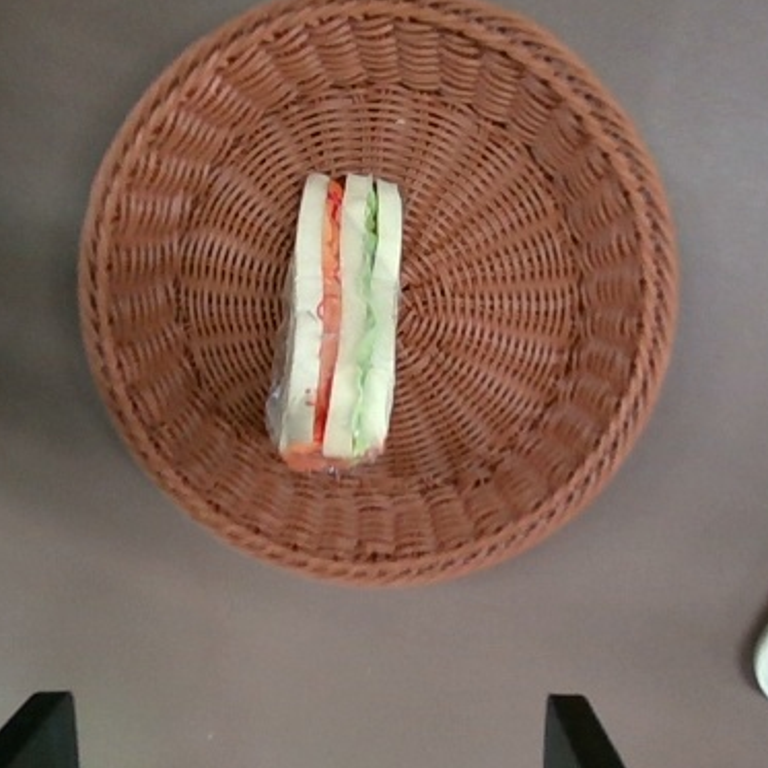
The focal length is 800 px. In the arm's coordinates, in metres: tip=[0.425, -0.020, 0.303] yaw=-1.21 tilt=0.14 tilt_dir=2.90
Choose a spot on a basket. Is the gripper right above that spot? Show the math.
Basket: at (538, 305)
Spot straight below the gripper: (380, 446)
Offset right in the image: about 0.078 m
Offset up in the image: about 0.050 m
Image right, in the arm's axes = (cos(yaw), sin(yaw)) = (cos(-1.21), sin(-1.21)) = (0.353, -0.936)
Image up, in the arm's axes = (-sin(yaw), cos(yaw)) = (0.936, 0.353)
Move = offset right * image right + offset up * image up = 0.078 * (0.353, -0.936) + 0.050 * (0.936, 0.353) = (0.074, -0.055) m
Goal = tip + move = (0.425, -0.020) + (0.074, -0.055) = (0.499, -0.075) m
Distance to move = sqrt(0.074^2 + (-0.055)^2) = 0.092 m
Lined up (within 0.02 m)? 0.092 >= 0.02, so no
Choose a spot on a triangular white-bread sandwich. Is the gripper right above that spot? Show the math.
Triangular white-bread sandwich: at (336, 388)
Spot straight below the gripper: (380, 446)
Offset right in the image: about -0.020 m
Offset up in the image: about 0.025 m
Image right, in the arm's axes = (cos(yaw), sin(yaw)) = (cos(-1.21), sin(-1.21)) = (0.353, -0.936)
Image up, in the arm's axes = (-sin(yaw), cos(yaw)) = (0.936, 0.353)
Move = offset right * image right + offset up * image up = -0.020 * (0.353, -0.936) + 0.025 * (0.936, 0.353) = (0.016, 0.028) m
Goal = tip + move = (0.425, -0.020) + (0.016, 0.028) = (0.441, 0.008) m
Distance to move = sqrt(0.016^2 + 0.028^2) = 0.032 m
Lined up (within 0.02 m)? 0.032 >= 0.02, so no
